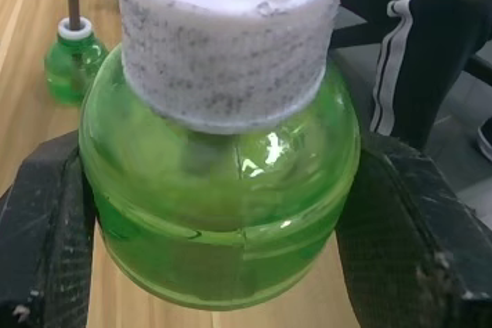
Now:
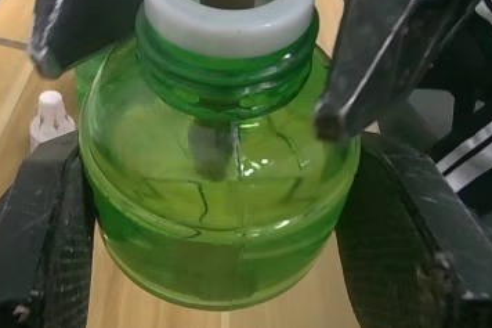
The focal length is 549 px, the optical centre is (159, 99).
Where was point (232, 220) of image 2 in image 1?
moved
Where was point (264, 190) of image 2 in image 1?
moved
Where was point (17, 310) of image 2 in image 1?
on the gripper
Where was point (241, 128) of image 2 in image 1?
moved
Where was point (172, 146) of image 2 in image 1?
moved
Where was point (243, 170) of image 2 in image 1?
moved
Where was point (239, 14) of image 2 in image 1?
moved
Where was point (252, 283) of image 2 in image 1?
on the gripper
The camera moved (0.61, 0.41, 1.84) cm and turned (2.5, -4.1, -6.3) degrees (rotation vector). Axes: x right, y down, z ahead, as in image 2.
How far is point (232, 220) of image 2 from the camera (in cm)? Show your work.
Match in image 1: it moved, so can't triangulate
Estimated depth ≈ 7.1 cm
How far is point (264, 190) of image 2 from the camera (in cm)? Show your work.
Match in image 1: it moved, so can't triangulate
Estimated depth ≈ 7.0 cm
